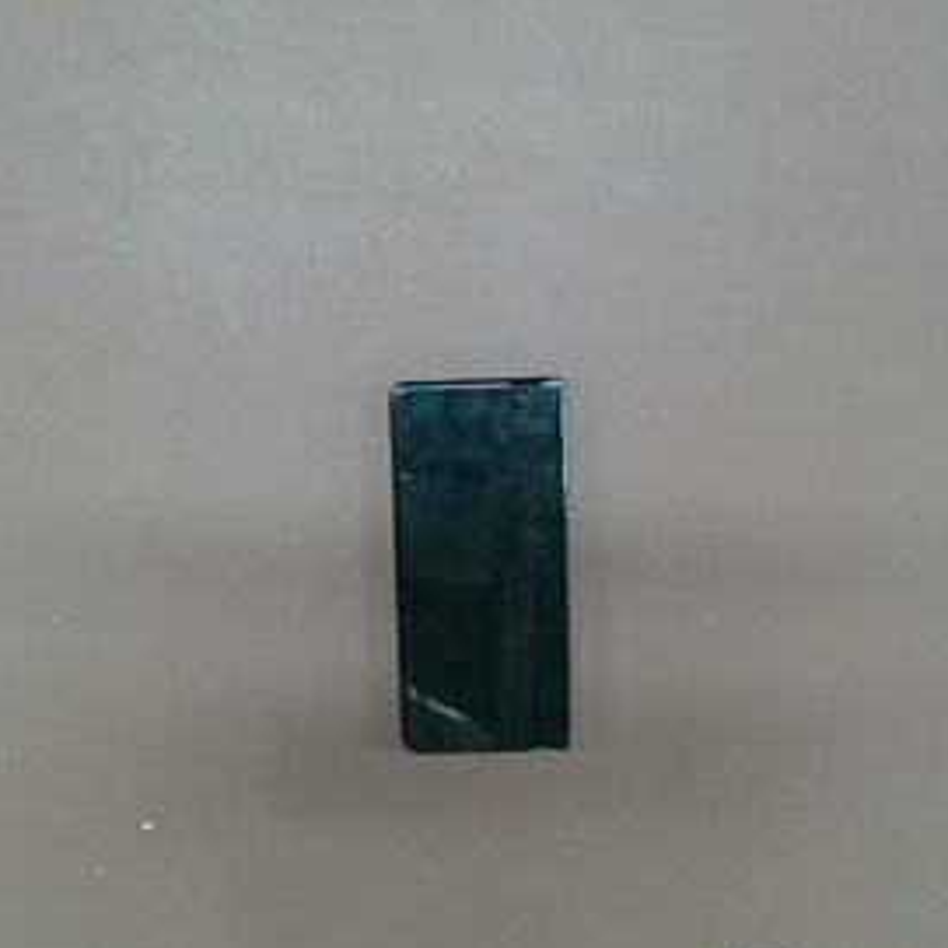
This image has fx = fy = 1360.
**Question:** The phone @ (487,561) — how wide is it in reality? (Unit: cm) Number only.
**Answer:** 7.1

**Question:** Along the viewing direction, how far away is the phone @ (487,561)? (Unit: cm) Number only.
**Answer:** 56.1

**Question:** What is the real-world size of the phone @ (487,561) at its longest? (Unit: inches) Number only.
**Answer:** 6.1

